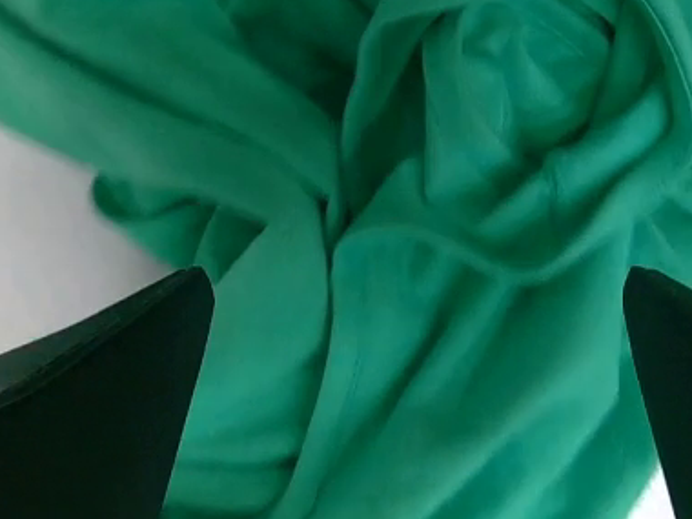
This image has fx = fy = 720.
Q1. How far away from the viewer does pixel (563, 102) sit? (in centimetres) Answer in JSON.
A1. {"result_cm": 19.1}

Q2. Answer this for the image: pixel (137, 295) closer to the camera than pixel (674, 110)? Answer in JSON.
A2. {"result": true}

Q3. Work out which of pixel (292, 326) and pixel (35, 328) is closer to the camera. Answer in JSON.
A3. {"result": "pixel (292, 326)"}

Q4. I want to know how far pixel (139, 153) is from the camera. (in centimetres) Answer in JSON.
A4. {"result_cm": 17.7}

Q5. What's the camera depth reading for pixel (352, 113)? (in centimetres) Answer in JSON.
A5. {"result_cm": 18.3}

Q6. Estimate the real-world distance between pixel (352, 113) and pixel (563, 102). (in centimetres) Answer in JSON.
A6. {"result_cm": 6.0}

